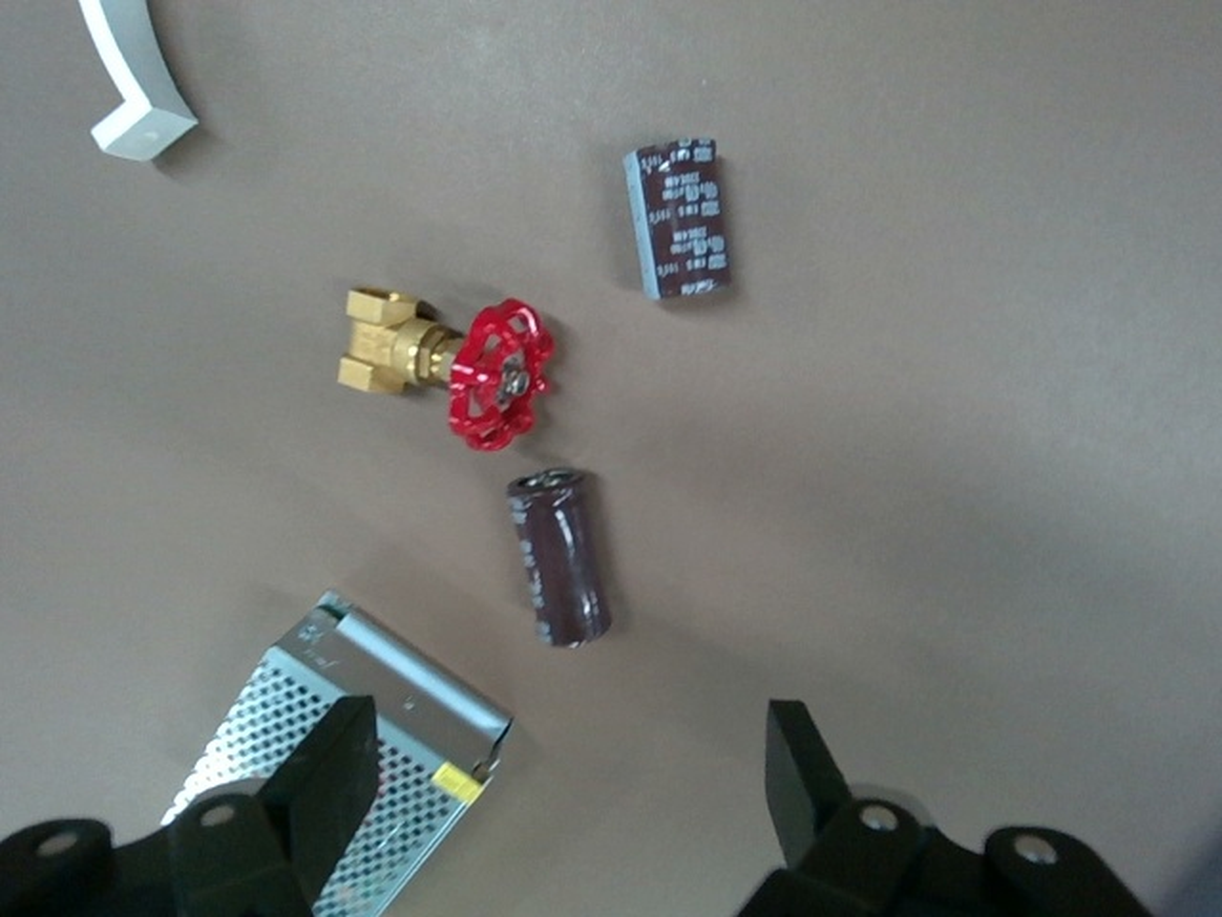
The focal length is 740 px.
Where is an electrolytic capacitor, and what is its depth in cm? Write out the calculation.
Pixel: (548, 501)
Edge pixels: (544, 470), (582, 642)
Size in pixels = sqrt((582 - 544)**2 + (642 - 470)**2) = 176 px
Real size ~ 6.5 cm
Distance = focal length * real size / size in pixels = 740 * 6.5 / 176 = 27.3 cm
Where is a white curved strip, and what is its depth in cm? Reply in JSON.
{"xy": [155, 115], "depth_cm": 25.0}
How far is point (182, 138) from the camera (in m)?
0.270
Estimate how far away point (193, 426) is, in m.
0.301
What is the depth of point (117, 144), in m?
0.252
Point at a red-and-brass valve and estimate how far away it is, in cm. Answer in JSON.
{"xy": [489, 367], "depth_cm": 23.6}
